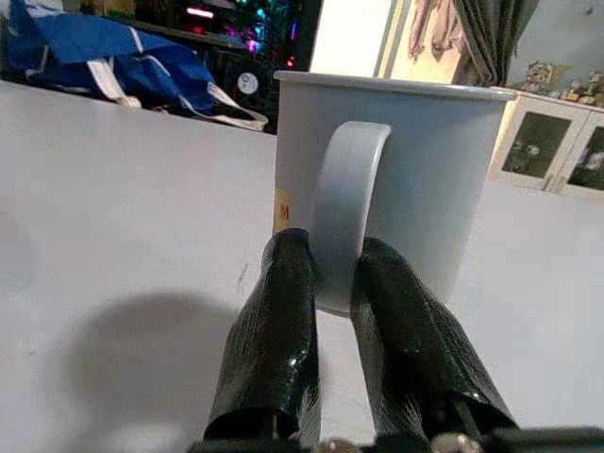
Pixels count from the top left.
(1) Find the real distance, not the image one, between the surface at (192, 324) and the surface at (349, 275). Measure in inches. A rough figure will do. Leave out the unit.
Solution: 5
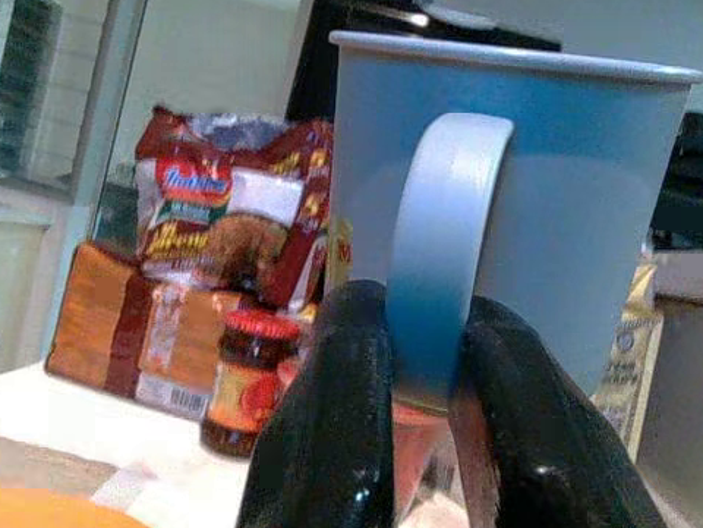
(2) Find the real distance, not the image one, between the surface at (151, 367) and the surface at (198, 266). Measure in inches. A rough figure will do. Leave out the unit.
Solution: 4
